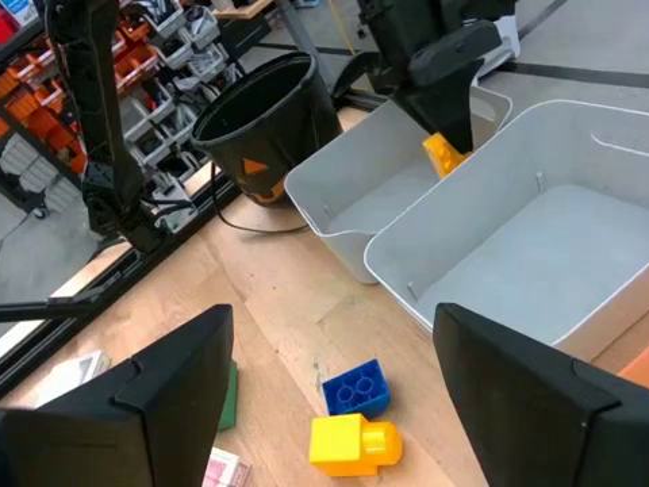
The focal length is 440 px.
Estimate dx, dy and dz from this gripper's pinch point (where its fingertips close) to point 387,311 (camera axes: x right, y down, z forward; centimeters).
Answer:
(5.2, 4.0, 27.8)

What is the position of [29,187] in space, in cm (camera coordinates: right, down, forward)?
(-166.3, -31.7, 232.3)

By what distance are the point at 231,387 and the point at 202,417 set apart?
0.338 metres

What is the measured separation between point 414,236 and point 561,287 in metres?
0.109

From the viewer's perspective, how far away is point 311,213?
48.9 cm

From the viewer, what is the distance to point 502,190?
1.210 feet

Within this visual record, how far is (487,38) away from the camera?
299mm

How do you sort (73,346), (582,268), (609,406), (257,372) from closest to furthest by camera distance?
1. (609,406)
2. (582,268)
3. (257,372)
4. (73,346)

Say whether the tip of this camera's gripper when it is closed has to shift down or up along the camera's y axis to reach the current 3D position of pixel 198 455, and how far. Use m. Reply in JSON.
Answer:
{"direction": "down", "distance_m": 0.019}

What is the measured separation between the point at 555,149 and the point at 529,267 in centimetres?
9.7

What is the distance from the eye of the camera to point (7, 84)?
197.9 cm

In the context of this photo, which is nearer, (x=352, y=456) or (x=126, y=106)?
(x=352, y=456)

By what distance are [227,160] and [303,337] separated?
22.0 centimetres

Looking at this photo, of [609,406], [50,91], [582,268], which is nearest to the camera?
[609,406]

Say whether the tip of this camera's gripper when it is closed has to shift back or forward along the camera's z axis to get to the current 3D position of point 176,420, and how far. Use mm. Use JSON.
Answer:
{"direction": "back", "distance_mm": 43}

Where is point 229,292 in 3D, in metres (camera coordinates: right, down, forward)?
(-0.114, 0.058, 0.511)

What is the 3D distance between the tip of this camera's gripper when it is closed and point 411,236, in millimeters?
245

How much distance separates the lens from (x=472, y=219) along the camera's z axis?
0.367 m

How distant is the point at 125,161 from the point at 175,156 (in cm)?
173.9

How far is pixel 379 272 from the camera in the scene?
32.8 cm

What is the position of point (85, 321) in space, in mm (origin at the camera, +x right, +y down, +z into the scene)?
(-356, 116, 622)

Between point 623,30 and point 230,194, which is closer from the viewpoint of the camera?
point 230,194

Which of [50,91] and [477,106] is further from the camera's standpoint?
[50,91]

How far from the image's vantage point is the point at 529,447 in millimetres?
72

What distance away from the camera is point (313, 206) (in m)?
0.486

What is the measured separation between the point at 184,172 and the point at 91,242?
48.42 inches

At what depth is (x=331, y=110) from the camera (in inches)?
20.45
